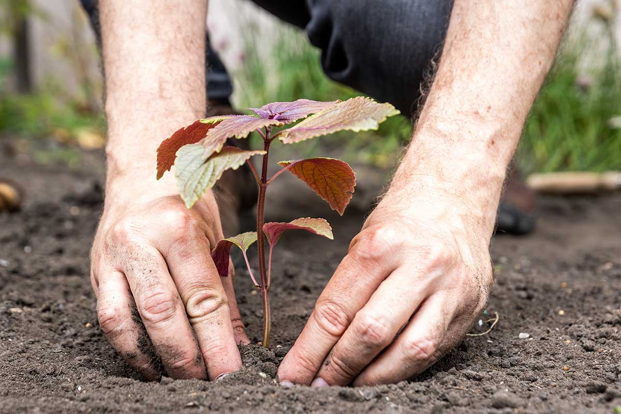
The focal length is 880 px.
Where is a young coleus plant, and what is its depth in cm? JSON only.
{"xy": [315, 173], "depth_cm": 58.2}
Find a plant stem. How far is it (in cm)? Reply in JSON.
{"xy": [262, 240], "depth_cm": 59.9}
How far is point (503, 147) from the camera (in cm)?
63.6
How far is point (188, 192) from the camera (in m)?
0.524
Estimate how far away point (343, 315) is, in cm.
56.7
